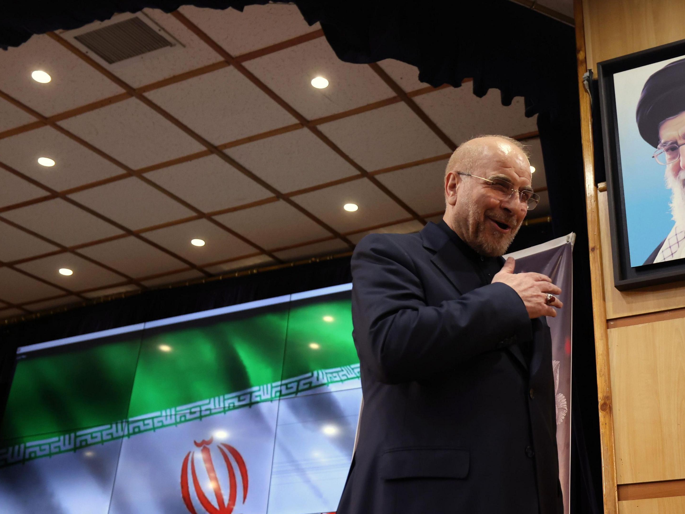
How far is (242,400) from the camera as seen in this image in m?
7.01

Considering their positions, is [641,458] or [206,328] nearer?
[641,458]

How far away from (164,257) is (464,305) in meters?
6.39

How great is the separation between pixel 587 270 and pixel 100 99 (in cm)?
327

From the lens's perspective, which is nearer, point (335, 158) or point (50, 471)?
point (335, 158)

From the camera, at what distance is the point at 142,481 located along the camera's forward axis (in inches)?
280

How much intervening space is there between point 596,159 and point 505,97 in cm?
79

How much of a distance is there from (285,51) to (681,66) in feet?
8.06

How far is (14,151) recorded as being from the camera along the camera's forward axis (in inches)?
225

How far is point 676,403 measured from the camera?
252 centimetres

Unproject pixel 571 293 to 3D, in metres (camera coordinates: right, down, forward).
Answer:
(1.18, 0.19, 4.07)

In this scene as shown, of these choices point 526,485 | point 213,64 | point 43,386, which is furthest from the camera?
point 43,386

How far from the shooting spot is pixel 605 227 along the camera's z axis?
2.92 meters

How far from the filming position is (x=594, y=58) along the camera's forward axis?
10.6 feet

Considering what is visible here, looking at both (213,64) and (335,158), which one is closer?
(213,64)

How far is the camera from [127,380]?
25.2 feet

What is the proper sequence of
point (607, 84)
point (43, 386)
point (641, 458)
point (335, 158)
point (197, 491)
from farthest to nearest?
point (43, 386), point (197, 491), point (335, 158), point (607, 84), point (641, 458)

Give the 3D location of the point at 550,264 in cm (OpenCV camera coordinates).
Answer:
(112, 4, 426)

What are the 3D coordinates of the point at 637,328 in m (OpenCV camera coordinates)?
(1.00, 0.24, 2.69)

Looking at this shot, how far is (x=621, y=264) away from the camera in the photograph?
277 cm

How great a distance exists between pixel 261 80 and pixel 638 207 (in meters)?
2.83

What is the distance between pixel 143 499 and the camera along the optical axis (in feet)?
23.0

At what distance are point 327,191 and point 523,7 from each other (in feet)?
8.79
